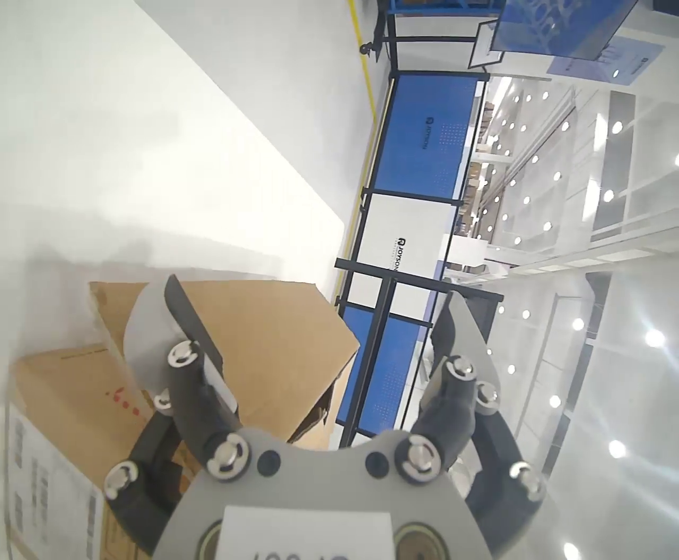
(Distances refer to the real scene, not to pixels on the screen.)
The direct distance between the point at (450, 213) and the point at (154, 148) works out to 3.23 m.
The point at (432, 56) appears at a camera distance of 2.72 m.
Relative to the camera, the point at (202, 82) sits at a depth of 0.20 m.
The real-world distance between the point at (368, 50) and the point at (432, 56) is approximately 1.23 m.
The point at (450, 213) lies at roughly 2.90 m from the camera.
By my estimate, the point at (154, 148) is 0.18 m from the camera.
The picture puts the point at (286, 176) at a depth of 0.36 m.
